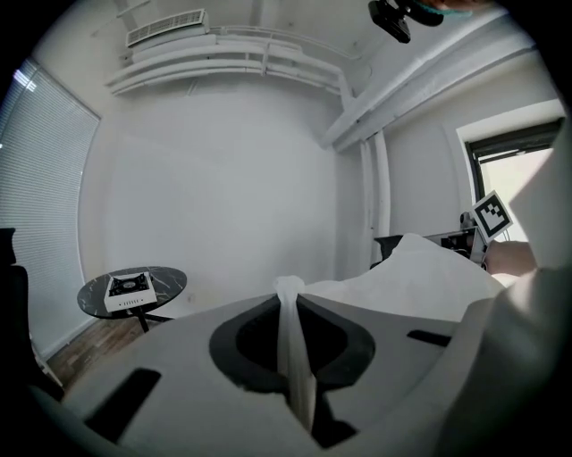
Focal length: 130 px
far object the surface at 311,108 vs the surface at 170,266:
the surface at 311,108
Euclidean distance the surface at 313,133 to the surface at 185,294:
87 inches
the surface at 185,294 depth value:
42 inches
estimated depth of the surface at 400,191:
39 inches
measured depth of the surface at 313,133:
53 inches
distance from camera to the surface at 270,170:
49 inches
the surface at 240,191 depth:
47 inches
